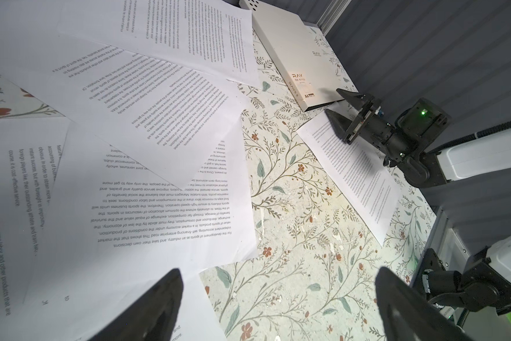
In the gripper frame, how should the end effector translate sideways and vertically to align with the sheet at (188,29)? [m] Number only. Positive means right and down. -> -0.165, -0.139
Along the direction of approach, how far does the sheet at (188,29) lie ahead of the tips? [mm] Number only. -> 380
